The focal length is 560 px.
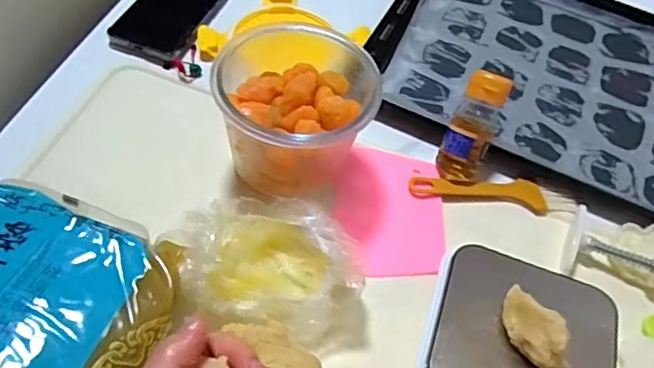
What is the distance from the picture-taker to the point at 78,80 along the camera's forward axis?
0.54 meters

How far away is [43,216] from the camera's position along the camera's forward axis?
0.39m

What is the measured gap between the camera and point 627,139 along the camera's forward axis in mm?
580

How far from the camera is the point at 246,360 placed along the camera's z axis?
0.26 m

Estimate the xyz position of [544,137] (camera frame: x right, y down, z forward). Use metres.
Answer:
(0.209, -0.044, 0.565)

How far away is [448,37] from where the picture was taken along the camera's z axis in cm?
63.5

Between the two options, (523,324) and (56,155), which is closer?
(523,324)

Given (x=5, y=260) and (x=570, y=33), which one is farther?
(x=570, y=33)

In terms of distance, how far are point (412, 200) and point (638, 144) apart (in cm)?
24.8

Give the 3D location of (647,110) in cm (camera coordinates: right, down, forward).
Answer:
(32.5, -7.5, 60.5)

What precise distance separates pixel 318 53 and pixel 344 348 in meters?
0.27

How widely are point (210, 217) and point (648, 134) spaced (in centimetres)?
44.8

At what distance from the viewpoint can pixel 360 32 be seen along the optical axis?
609 mm

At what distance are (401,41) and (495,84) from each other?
16.2cm

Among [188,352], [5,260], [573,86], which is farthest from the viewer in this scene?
[573,86]

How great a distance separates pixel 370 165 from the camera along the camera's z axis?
19.78 inches

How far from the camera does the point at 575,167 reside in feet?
1.79

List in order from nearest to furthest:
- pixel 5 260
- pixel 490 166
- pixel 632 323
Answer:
pixel 5 260, pixel 632 323, pixel 490 166

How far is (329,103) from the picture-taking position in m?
0.42

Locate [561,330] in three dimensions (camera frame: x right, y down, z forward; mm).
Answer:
(149, 94, 368)

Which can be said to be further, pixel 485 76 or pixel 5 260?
pixel 485 76

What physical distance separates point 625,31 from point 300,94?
0.45 meters

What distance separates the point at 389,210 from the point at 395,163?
47 millimetres
